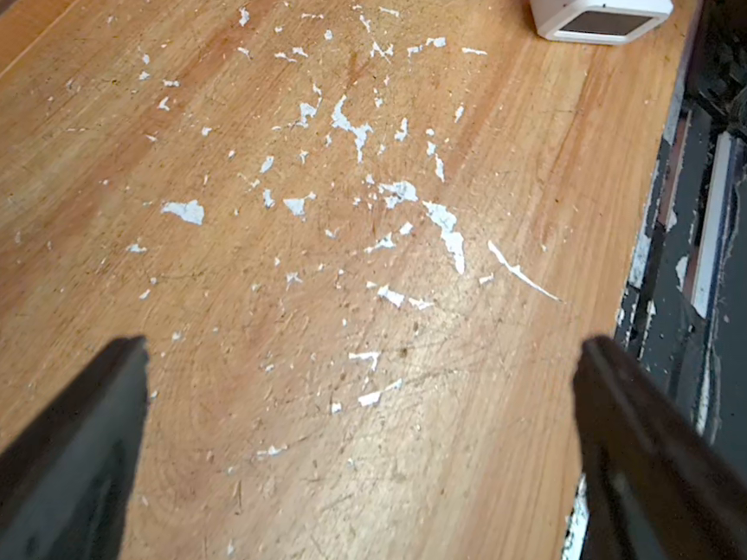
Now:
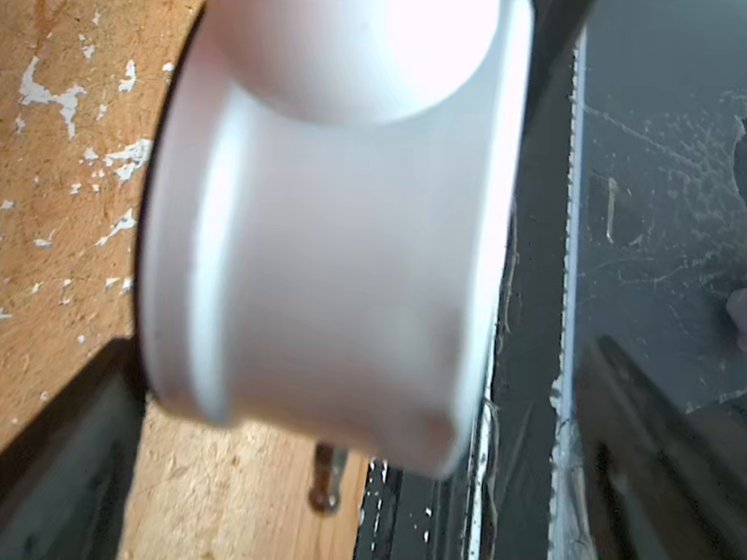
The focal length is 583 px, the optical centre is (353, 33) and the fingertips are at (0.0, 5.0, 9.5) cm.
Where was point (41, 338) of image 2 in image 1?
[317, 308]
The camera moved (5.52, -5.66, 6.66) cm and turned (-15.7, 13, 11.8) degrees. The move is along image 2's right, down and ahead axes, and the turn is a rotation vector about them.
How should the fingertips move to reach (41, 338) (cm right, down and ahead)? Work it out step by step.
Same point in image 1: (317, 308)
Lens distortion: small
Without the rotation = (317, 308) rotated by (15.7, -13, -11.8) degrees = (228, 151)
Shift in x = 228 − 41 = 187 px
Pixels from centre = 228 − 353 = -125 px
Depth = (focal length × move right − pixels from centre × move ahead) / shift = (583 × 5.52 − (-125) × 6.66) / 187 = (3218.16 − (-832.5)) / 187 = 4050.66 / 187 = 21.7 cm
Right of the camera ≈ -11.7 cm
Down from the camera ≈ 10.7 cm
Offset = (right, down, depth) − fingertips = (-11.7, 10.7, 21.7) − (0.0, 5.0, 9.5) = (-11.7, 5.7, 12.2) cm
Would the fingertips close on that exact spot? no
